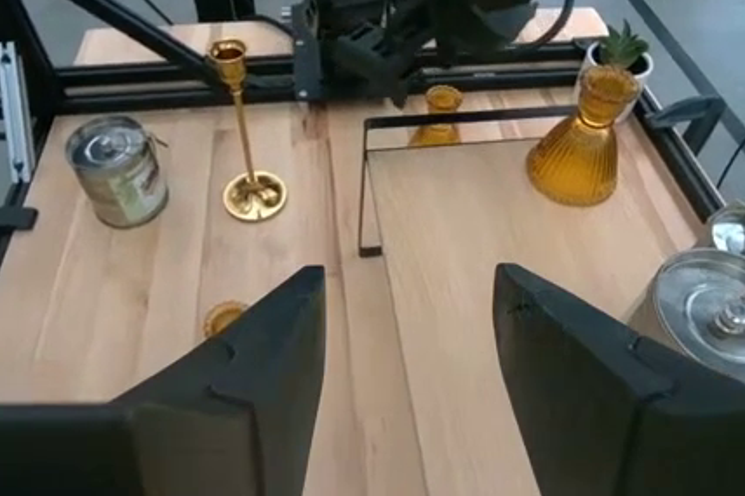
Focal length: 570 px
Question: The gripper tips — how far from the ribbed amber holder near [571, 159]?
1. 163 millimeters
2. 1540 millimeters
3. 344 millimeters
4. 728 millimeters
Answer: 3

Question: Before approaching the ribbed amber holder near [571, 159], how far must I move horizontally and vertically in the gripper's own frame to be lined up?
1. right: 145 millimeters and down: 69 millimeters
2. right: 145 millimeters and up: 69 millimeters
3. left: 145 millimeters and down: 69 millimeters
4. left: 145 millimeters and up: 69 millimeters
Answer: 1

